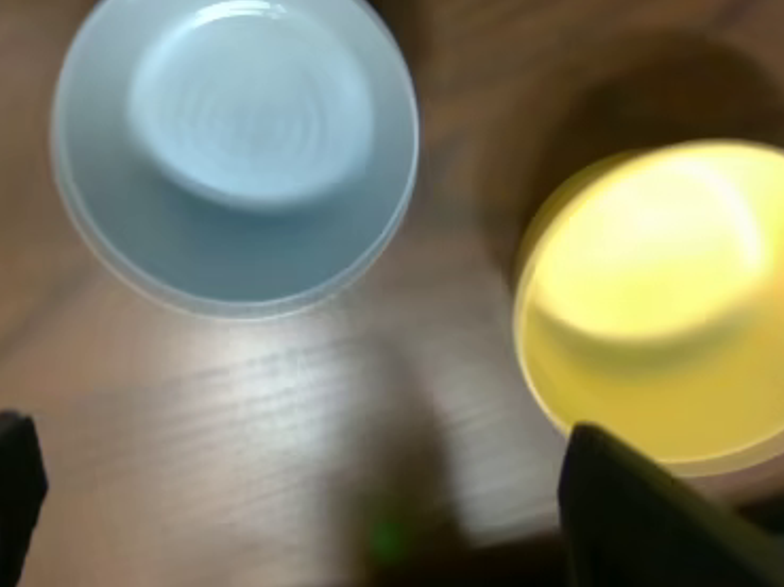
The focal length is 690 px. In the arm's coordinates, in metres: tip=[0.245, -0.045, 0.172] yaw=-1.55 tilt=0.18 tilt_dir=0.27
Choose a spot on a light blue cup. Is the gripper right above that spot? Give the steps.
Light blue cup: at (239, 126)
Spot straight below the gripper: (315, 196)
Offset right in the picture ≈ -0.030 m
Offset up in the picture ≈ 0.027 m
Picture right, in the arm's axes = (cos(yaw), sin(yaw)) = (cos(-1.55), sin(-1.55)) = (0.021, -1.000)
Picture up, in the arm's axes = (-sin(yaw), cos(yaw)) = (1.000, 0.021)
Move = offset right × picture right + offset up × picture up = -0.030 × (0.021, -1.000) + 0.027 × (1.000, 0.021) = (0.026, 0.031) m
Target = tip + move = (0.245, -0.045) + (0.026, 0.031) = (0.271, -0.014) m
Distance to move = √(0.026² + 0.031²) = 0.040 m
Lined up (within 0.02 m)? 0.040 ≥ 0.02, so no
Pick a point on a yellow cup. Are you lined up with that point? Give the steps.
Yellow cup: at (706, 298)
Spot straight below the gripper: (315, 196)
Offset right in the picture ≈ 0.156 m
Offset up in the picture ≈ -0.039 m
Picture right, in the arm's axes = (cos(yaw), sin(yaw)) = (cos(-1.55), sin(-1.55)) = (0.021, -1.000)
Picture up, in the arm's axes = (-sin(yaw), cos(yaw)) = (1.000, 0.021)
Move = offset right × picture right + offset up × picture up = 0.156 × (0.021, -1.000) + (-0.039) × (1.000, 0.021) = (-0.036, -0.157) m
Target = tip + move = (0.245, -0.045) + (-0.036, -0.157) = (0.209, -0.202) m
Distance to move = √((-0.036)² + (-0.157)²) = 0.161 m
Lined up (within 0.02 m)? 0.161 ≥ 0.02, so no
